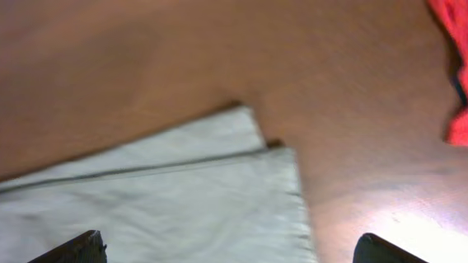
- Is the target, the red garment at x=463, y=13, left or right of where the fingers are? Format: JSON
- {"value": "right"}
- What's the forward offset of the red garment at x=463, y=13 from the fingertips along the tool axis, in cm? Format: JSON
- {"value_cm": 22.0}
